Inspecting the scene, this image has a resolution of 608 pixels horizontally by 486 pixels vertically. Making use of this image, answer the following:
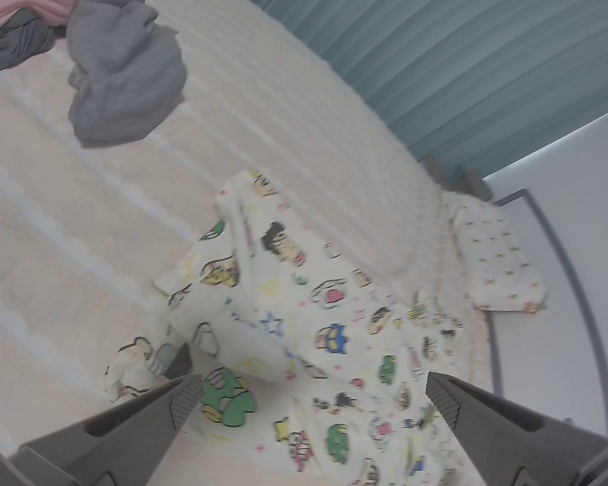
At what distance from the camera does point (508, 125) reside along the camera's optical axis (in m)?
1.100

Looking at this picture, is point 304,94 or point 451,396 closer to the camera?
point 451,396

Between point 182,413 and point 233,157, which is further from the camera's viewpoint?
point 233,157

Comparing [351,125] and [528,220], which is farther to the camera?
[528,220]

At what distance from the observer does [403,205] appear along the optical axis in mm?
656

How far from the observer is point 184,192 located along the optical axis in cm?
24.0

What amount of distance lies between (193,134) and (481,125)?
162.2 cm

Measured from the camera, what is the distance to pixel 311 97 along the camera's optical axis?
587 mm

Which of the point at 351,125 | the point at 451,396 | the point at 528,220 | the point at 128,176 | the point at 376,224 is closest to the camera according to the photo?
the point at 451,396

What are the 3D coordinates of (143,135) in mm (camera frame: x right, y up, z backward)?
(-183, 126, -231)

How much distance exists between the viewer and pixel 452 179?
1494 mm

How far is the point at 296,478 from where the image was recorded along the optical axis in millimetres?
165

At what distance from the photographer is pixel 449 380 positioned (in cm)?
7.2

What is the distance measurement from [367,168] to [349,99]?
0.412m

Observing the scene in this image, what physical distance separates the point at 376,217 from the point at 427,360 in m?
0.308

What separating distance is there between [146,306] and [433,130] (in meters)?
1.627

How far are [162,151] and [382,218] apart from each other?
43.5 centimetres

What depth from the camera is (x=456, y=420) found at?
2.34 inches

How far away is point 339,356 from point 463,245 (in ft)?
2.930

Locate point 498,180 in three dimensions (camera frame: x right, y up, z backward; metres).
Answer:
(1.278, 0.442, -1.264)

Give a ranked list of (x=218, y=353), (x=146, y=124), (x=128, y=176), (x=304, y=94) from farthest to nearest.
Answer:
(x=304, y=94), (x=146, y=124), (x=128, y=176), (x=218, y=353)

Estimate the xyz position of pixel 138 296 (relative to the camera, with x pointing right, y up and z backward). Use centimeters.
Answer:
(-13.7, -4.2, -16.9)

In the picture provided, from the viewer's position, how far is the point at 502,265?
0.790 meters
